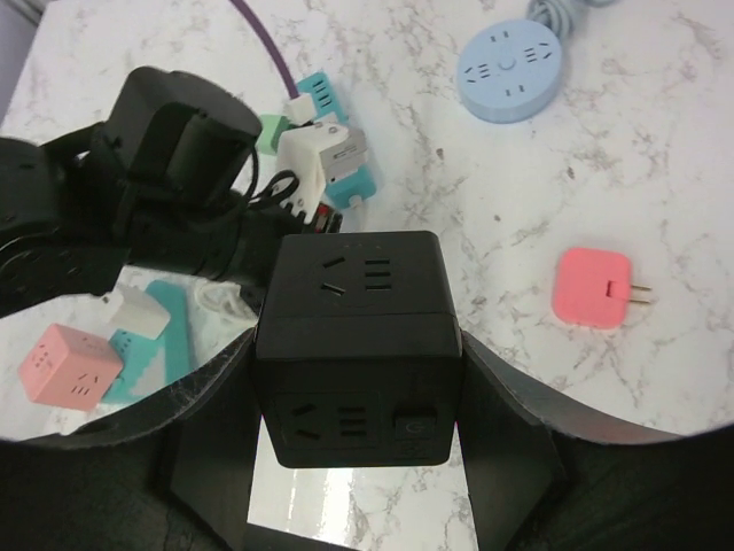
To start with the leftmost of the two items in the image, which should the arm pick up, the pink plug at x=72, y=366 or the black cube socket?
Answer:
the pink plug
With x increasing rightward in the image, would sorting the list [the black cube socket, the teal power strip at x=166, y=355] by ascending x leave it unchanged?
Answer:
no
If the pink plug were dragged vertically to the bottom of the photo, would the bottom-left quarter contain it?
Answer:
yes
